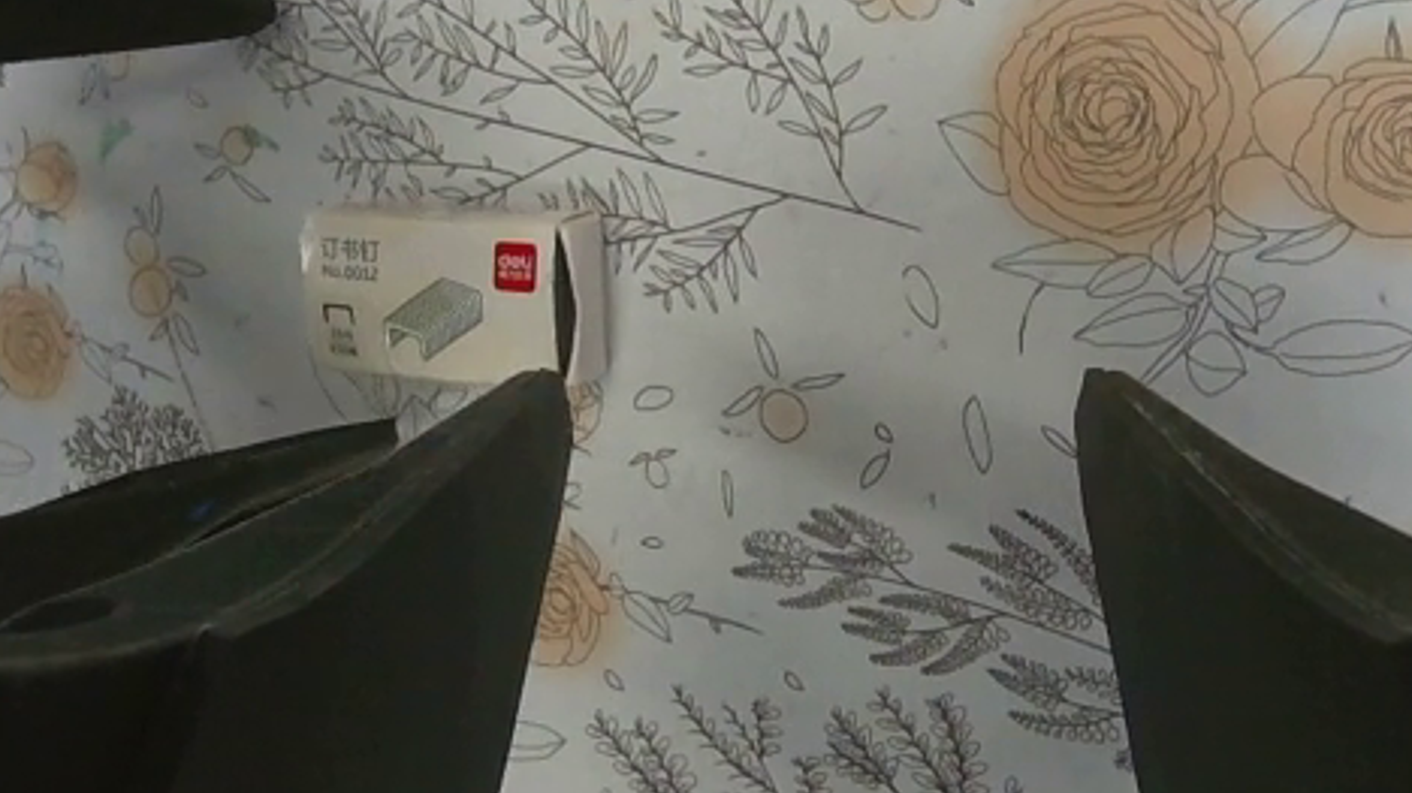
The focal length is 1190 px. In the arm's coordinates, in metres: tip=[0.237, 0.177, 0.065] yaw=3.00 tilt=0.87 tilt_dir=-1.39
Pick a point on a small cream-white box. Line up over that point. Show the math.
Small cream-white box: at (429, 293)
Where the gripper would land: (934, 341)
Offset right in the image ≈ -0.087 m
Offset up in the image ≈ 0.007 m
Image right, in the arm's axes = (cos(yaw), sin(yaw)) = (cos(3.00), sin(3.00)) = (-0.990, 0.141)
Image up, in the arm's axes = (-sin(yaw), cos(yaw)) = (-0.141, -0.990)
Move = offset right × image right + offset up × image up = -0.087 × (-0.990, 0.141) + 0.007 × (-0.141, -0.990) = (0.085, -0.019) m
New position = tip + move = (0.237, 0.177) + (0.085, -0.019) = (0.322, 0.158) m
Distance to move = √(0.085² + (-0.019)²) = 0.087 m
Lined up before moving (within 0.02 m)? 0.087 ≥ 0.02, so no
